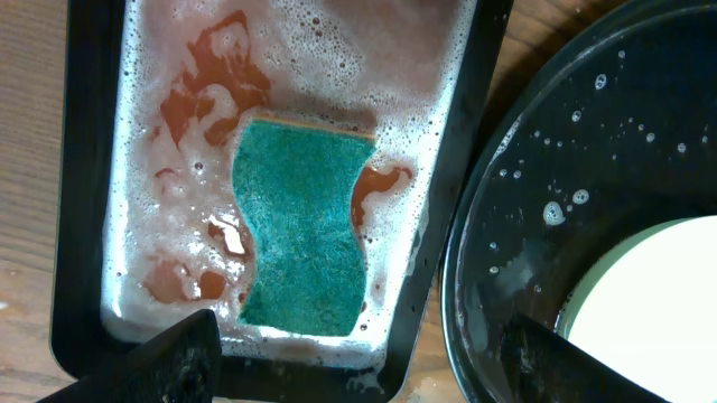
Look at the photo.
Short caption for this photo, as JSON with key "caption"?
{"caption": "A teal sponge in a black tray of soapy water, beside a round black container holding a white object"}

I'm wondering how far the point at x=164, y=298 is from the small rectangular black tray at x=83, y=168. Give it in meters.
0.087

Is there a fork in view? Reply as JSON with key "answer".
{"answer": "no"}

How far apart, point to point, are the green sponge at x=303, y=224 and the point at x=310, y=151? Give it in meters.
0.039

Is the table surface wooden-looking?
Yes, it shows wood grain.

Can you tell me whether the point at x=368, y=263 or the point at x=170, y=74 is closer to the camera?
point at x=170, y=74

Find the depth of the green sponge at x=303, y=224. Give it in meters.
0.195

